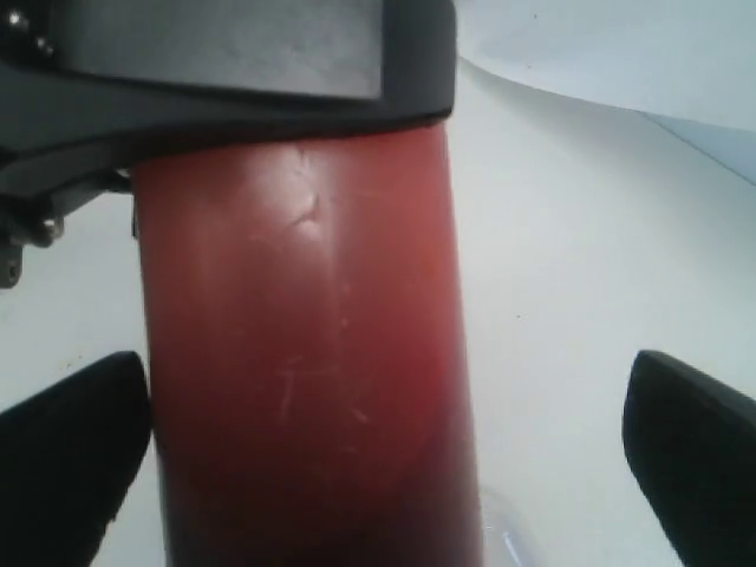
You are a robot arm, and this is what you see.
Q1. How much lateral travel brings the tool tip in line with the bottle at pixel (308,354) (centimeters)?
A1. left 1.2 cm

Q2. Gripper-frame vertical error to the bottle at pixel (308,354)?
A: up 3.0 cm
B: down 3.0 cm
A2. A

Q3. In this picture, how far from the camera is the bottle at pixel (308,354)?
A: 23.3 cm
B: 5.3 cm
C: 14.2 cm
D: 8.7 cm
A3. D

